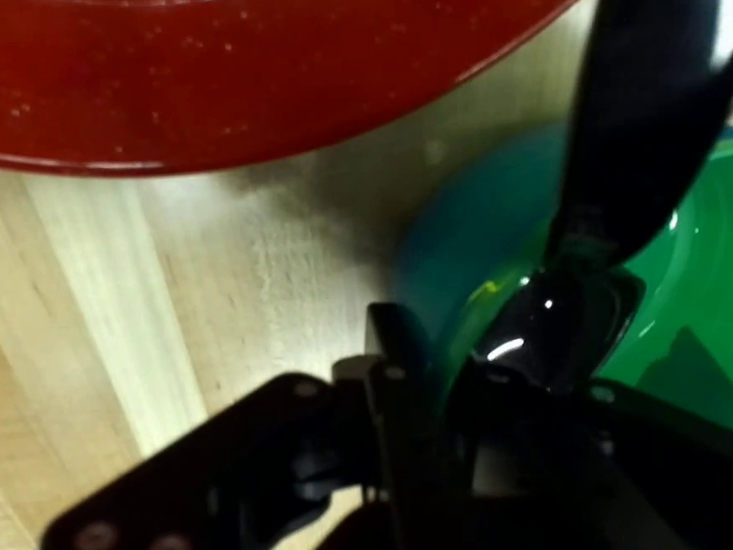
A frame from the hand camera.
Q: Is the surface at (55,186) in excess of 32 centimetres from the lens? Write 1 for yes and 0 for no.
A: 0
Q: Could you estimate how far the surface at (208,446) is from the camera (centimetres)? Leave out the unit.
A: 9.9
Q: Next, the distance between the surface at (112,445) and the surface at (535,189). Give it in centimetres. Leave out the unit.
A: 16.9
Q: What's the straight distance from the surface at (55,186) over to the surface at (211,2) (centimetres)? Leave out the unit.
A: 6.5
